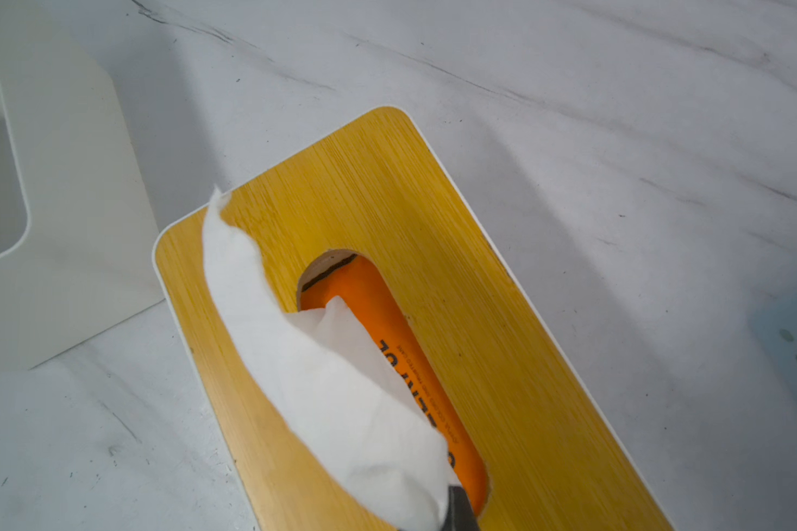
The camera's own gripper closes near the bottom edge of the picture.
> Is the slotted yellow wooden lid at pixel (522, 367) inside 8 centimeters of the manipulator's finger tips?
Yes
